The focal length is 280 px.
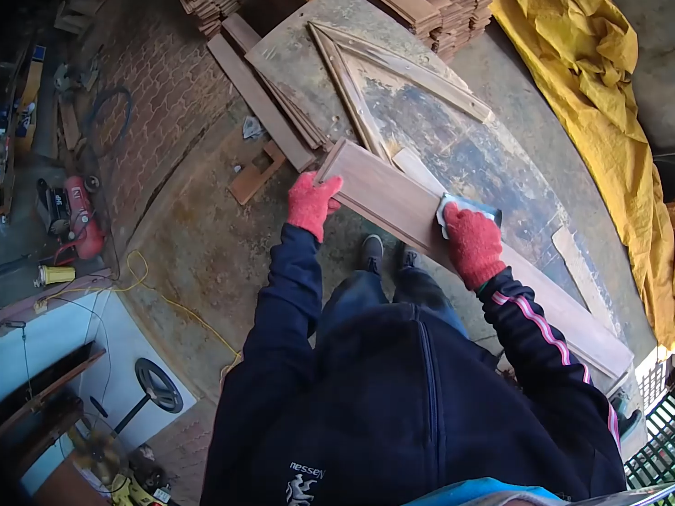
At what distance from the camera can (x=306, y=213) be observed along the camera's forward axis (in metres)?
0.418

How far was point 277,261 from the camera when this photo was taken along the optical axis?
405mm

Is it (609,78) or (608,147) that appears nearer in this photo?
(609,78)

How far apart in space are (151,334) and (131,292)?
293 mm

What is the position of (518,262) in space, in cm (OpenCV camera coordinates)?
(34.4, 2.1, 45.9)

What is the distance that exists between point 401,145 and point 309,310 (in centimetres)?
32.1

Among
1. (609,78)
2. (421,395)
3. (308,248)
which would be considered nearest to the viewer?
(421,395)

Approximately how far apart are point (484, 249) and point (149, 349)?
6.277ft

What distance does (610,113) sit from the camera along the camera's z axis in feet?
2.493

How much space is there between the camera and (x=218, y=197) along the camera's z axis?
4.274ft

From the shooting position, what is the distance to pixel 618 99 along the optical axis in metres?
0.720

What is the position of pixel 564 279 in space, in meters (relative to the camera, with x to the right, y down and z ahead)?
(0.491, 0.063, 0.470)

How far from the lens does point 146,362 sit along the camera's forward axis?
4.798 ft

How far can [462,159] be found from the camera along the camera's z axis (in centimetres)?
45.7

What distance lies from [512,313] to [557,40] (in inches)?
53.69

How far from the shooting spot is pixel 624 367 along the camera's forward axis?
0.484 meters

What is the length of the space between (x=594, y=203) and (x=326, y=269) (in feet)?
4.859

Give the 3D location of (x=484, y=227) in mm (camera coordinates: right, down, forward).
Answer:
(226, -39, 395)

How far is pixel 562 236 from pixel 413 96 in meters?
0.420

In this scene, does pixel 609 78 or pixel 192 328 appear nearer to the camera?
pixel 609 78

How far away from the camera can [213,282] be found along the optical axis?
137.9 cm

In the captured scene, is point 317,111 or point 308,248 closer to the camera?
point 308,248

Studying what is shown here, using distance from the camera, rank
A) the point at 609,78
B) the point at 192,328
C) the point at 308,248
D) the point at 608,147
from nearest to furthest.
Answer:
1. the point at 308,248
2. the point at 609,78
3. the point at 608,147
4. the point at 192,328
